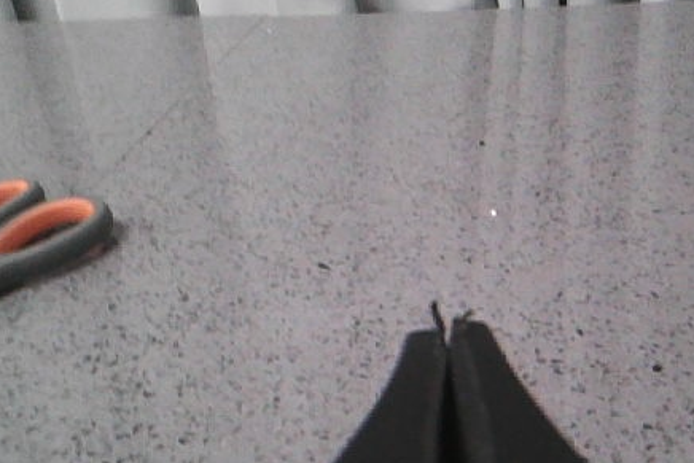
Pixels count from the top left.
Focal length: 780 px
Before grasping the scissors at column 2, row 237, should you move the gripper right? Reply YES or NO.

NO

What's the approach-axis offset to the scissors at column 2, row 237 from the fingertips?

18.0 cm

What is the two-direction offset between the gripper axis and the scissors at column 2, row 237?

left 17.2 cm; down 6.0 cm

